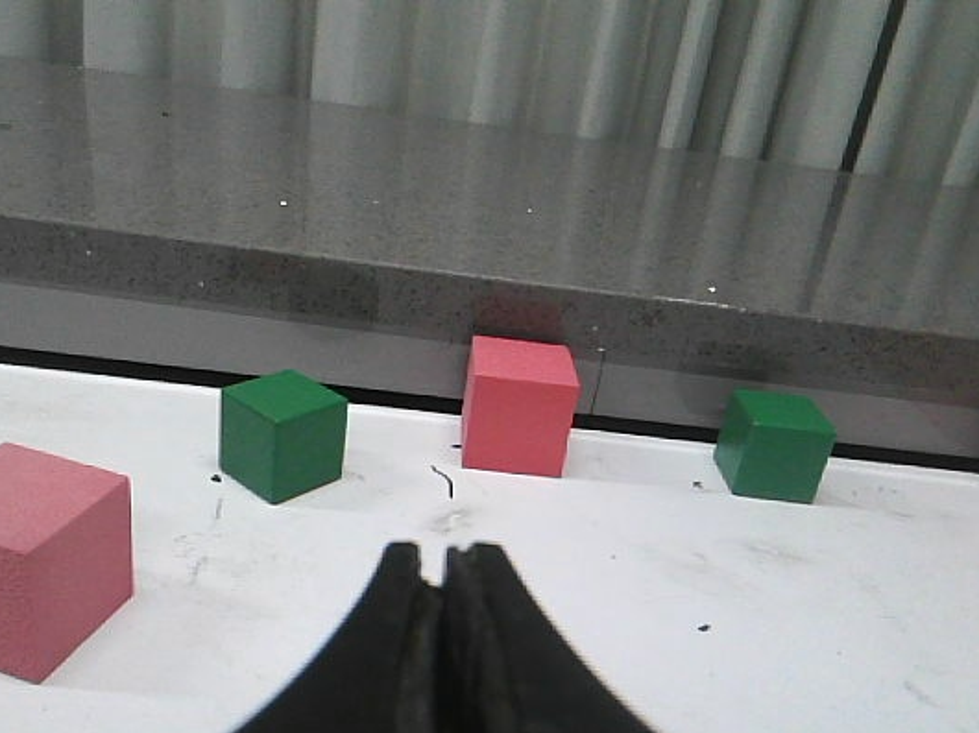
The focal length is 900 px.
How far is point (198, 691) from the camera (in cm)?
34.4
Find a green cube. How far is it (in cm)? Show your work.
Location: (283, 434)
Edges: (282, 372), (282, 501)
Size in pixels = 501 - 372 = 129 px
Physical size ≈ 7.1 cm
Distance from the camera = focal length × physical size / size in pixels = 900 × 7.1 / 129 = 49.5 cm
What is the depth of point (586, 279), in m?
0.573
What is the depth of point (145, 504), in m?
0.453
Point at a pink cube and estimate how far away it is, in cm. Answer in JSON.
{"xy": [10, 556], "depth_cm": 31.5}
